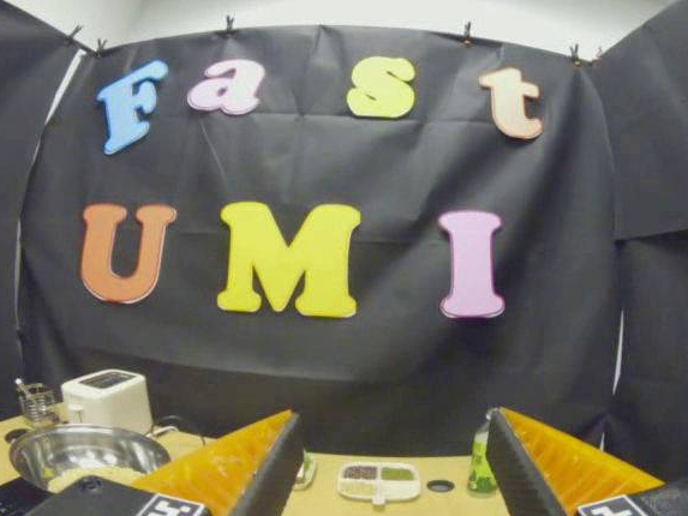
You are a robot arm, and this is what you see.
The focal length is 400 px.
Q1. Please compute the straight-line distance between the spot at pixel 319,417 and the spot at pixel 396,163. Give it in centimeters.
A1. about 79.4 cm

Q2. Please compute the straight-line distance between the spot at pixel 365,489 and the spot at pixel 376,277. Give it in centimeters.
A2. about 57.6 cm

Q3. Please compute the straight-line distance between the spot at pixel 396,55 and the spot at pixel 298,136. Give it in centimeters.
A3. about 45.4 cm

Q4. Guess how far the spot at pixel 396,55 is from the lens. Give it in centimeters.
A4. about 108.6 cm

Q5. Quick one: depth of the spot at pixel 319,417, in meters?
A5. about 0.926 m

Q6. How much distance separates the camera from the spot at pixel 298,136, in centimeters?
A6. about 104.9 cm

